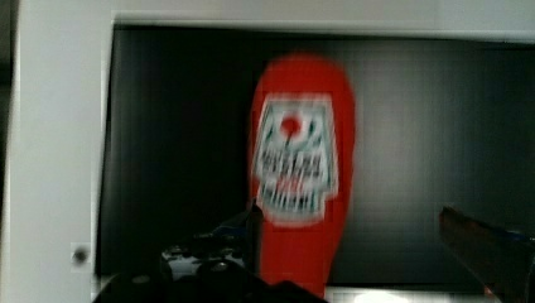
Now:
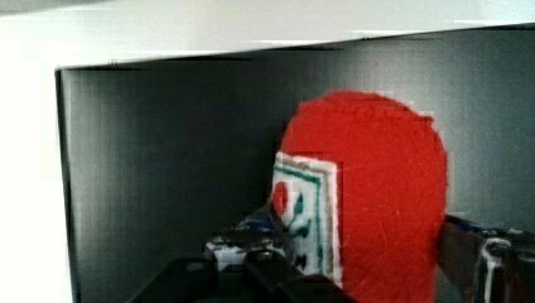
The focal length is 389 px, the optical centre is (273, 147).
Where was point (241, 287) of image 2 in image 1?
on the gripper
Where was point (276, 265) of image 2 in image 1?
on the gripper
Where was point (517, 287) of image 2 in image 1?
on the gripper
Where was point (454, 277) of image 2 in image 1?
on the gripper
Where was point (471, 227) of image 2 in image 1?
on the gripper
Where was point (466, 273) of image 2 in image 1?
on the gripper
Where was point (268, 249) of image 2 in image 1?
on the gripper
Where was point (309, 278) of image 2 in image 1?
on the gripper
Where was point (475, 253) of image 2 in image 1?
on the gripper
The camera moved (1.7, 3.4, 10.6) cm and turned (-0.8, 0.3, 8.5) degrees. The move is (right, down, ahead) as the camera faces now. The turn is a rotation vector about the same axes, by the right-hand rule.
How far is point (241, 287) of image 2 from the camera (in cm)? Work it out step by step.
Same point in image 1: it moves with the camera, so can't triangulate
Depth by eye ≈ 10.4 cm
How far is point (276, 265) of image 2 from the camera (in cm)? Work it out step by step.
Same point in image 1: it moves with the camera, so can't triangulate
Depth by eye ≈ 10.5 cm
